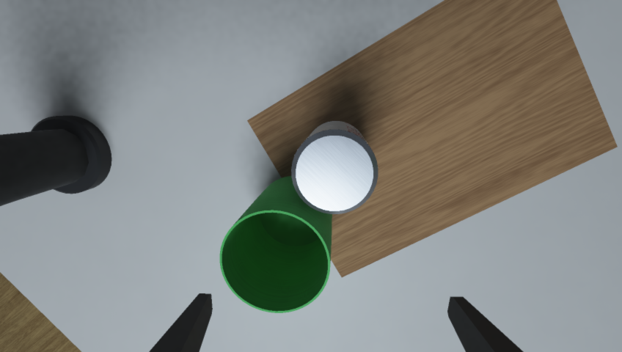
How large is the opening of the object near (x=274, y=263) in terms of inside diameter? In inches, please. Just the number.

3

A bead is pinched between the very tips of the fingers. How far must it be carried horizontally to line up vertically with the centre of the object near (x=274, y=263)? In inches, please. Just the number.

3

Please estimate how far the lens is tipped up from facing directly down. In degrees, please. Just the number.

14

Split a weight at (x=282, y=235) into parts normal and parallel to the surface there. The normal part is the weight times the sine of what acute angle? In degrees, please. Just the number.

90

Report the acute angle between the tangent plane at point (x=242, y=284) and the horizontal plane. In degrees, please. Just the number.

90

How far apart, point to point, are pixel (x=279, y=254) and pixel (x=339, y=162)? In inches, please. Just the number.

7

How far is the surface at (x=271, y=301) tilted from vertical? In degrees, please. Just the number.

0

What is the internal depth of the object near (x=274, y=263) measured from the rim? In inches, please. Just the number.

5

